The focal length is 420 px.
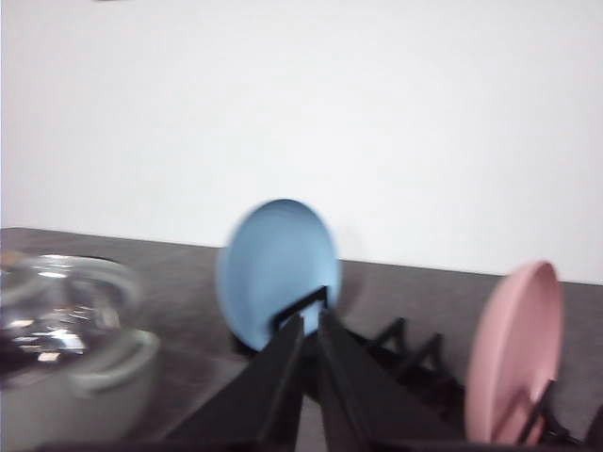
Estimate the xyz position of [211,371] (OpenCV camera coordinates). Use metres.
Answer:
(-0.122, 0.183, 0.531)

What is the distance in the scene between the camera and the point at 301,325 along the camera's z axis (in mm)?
115

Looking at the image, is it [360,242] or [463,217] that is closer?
[463,217]

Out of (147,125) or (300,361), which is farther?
(147,125)

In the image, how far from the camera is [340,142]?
0.751m

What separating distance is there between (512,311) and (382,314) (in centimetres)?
33.7

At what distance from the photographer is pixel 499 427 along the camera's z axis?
15.18 inches

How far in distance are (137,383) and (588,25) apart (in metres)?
0.733

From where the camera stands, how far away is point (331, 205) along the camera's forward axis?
0.795 metres

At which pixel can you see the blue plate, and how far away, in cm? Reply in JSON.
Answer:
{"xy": [279, 267], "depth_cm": 57.0}

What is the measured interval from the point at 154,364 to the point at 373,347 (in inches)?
8.92

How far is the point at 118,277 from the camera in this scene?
0.489m

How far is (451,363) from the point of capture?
0.542 m

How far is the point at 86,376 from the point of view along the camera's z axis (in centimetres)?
35.5

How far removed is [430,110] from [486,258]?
278 millimetres

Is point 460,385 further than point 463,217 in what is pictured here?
No

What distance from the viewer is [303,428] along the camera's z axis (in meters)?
0.448

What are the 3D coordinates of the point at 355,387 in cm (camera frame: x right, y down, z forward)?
(0.9, 3.2, 8.3)

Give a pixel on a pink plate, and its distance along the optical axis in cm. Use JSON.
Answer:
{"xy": [513, 348], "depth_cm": 41.1}
